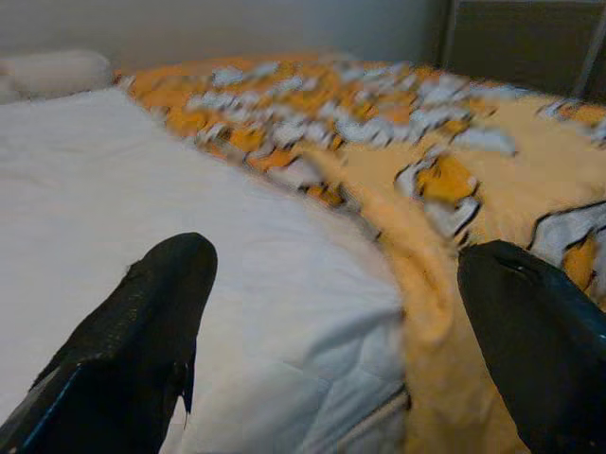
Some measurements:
From where this photo was taken, how far away is the point at (481,403) (mm)?
=> 405
Please tell me the depth of the point at (204,192) as seen from the camera. (in mm)
=> 575
Depth to the point at (307,276), please. (in mm)
=> 420
How far apart, point to point, are the point at (481,403) and the point at (445,181) (mm)?
=> 287
Tell which is farther away: the point at (352,78) or the blanket edge begins near (416,284).
=> point at (352,78)
Measure the straight-line distance from the point at (307,276) to the blanket edge begins near (416,284). (in mm)
=> 114
